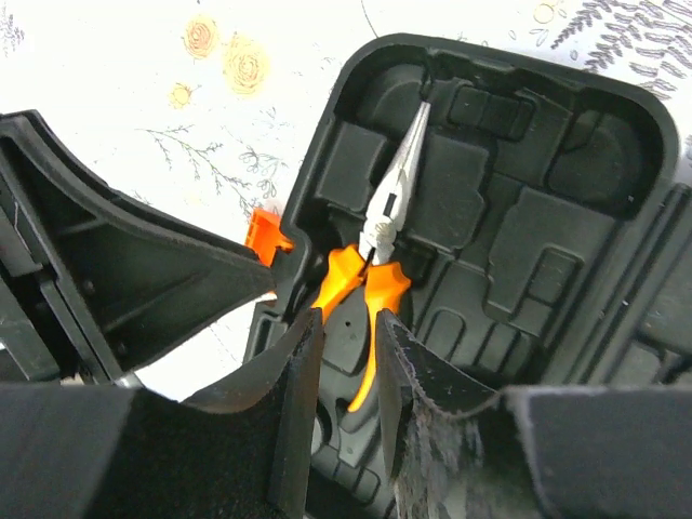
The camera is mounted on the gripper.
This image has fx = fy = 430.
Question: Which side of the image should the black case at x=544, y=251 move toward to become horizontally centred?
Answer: left

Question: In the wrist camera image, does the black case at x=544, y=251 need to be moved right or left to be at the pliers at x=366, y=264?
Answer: left

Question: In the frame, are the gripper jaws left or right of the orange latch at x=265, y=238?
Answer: right

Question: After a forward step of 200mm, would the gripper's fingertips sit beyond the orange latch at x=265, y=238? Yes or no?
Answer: yes

